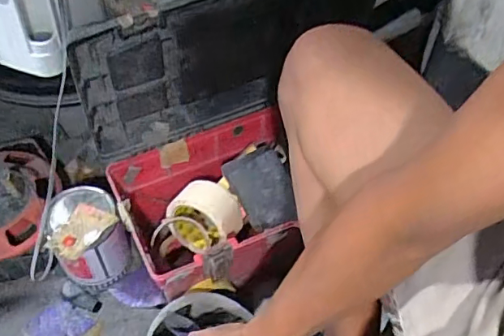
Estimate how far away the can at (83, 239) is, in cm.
75.2
